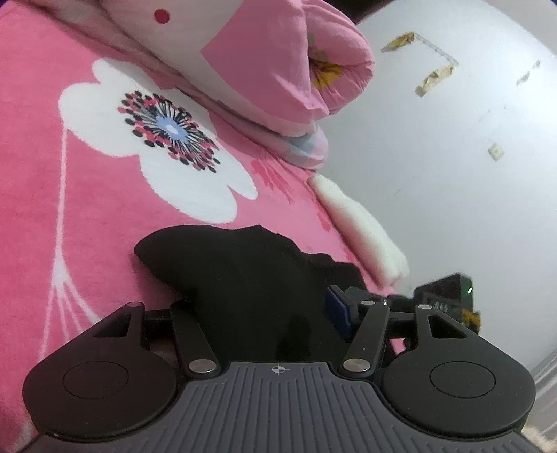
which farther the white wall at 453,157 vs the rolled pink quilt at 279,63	white wall
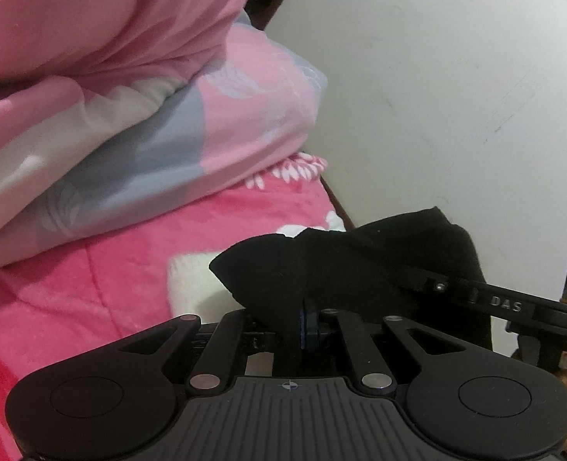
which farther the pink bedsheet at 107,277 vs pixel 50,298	pink bedsheet at 107,277
